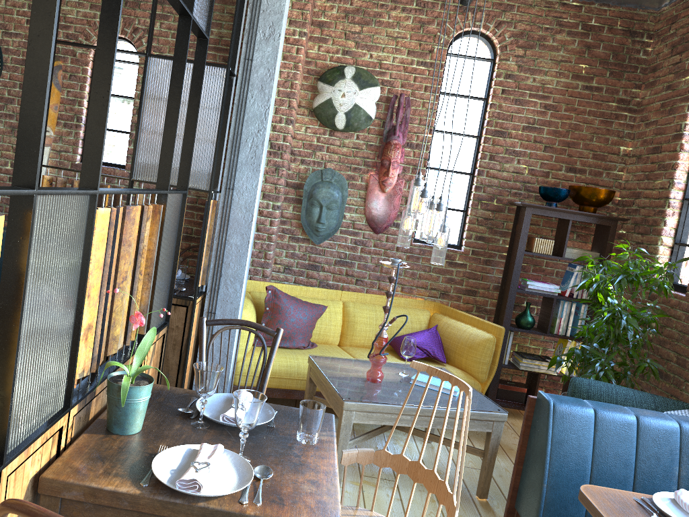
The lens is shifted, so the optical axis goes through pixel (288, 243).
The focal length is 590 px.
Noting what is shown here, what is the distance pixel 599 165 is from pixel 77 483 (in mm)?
4647

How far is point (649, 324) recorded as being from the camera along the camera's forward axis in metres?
3.65

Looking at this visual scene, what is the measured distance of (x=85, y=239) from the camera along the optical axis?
157 cm

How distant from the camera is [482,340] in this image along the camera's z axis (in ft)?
13.9

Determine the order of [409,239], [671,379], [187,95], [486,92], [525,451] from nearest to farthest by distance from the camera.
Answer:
[525,451], [187,95], [409,239], [671,379], [486,92]

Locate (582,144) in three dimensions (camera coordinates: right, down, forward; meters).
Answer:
(2.36, -0.79, 4.77)

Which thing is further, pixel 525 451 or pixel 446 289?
pixel 446 289

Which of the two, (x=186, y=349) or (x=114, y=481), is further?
(x=186, y=349)

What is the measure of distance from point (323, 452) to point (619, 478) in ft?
4.40

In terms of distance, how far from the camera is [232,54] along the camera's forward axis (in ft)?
11.0

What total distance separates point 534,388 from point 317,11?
11.3 ft

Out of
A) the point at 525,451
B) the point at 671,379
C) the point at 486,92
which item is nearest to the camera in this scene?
the point at 525,451

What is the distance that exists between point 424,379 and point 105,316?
7.16 ft

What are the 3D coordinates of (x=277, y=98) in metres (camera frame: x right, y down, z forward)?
(-0.08, -1.10, 4.50)

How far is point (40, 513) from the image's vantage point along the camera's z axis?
3.22ft

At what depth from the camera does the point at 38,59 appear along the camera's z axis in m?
1.19

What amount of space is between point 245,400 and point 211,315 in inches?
71.2

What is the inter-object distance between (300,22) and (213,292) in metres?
2.23

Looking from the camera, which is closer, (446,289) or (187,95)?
(187,95)

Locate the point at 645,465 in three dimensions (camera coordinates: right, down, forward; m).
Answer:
(1.42, 0.88, 2.35)

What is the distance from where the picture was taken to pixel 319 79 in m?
4.75

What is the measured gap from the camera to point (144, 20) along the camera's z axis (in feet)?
16.0

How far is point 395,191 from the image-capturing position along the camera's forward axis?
4.81 meters
